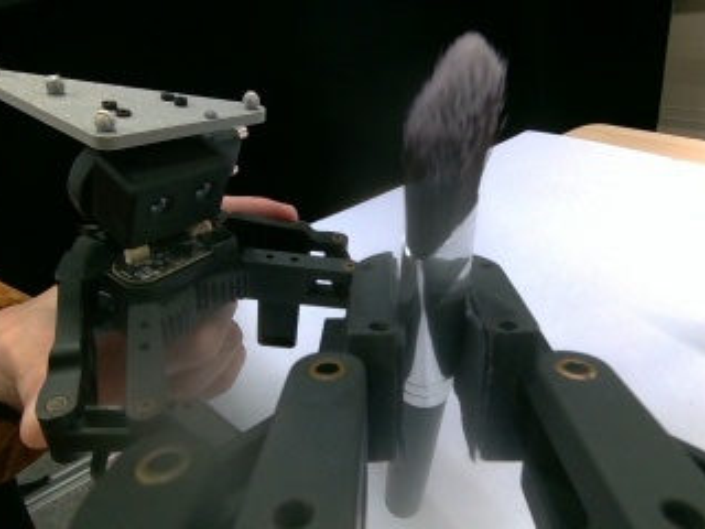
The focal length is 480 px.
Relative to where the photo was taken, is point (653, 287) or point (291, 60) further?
point (291, 60)

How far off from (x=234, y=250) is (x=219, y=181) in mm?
30

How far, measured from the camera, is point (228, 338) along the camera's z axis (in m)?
0.210

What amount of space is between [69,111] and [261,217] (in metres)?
0.085

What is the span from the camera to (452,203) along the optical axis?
0.235 ft

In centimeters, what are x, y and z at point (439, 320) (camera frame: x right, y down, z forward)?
(1.5, 1.0, 8.3)

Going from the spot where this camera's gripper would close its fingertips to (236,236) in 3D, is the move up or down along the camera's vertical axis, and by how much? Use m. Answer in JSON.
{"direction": "up", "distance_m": 0.020}

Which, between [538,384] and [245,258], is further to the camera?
[245,258]

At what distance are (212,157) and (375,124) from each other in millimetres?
759

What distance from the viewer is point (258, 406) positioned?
11.61 inches

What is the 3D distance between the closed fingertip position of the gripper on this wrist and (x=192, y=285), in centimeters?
10.1

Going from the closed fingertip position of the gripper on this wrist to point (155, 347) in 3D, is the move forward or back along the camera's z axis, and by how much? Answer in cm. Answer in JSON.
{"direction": "forward", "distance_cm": 3.7}

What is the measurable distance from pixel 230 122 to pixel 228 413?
20.0 cm

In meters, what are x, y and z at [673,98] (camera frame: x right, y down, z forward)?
(0.996, -0.517, 1.420)

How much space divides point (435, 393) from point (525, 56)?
1.078 meters

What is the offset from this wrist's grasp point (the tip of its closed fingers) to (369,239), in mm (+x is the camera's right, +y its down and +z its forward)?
(0, -32, 330)

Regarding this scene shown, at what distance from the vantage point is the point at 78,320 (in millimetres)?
155

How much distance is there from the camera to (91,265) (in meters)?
0.173

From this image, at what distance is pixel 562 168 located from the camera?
1.503 feet

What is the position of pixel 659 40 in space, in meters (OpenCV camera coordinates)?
(0.738, -0.538, 1.099)

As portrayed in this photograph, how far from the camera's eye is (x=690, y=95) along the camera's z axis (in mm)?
1376

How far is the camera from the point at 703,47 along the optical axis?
128.4cm

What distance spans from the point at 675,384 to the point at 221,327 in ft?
0.712

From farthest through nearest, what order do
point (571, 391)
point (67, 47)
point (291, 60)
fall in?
point (291, 60)
point (67, 47)
point (571, 391)

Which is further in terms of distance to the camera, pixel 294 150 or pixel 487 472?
pixel 294 150

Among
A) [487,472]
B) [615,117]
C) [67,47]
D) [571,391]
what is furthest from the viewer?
[615,117]

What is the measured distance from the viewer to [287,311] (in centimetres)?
20.4
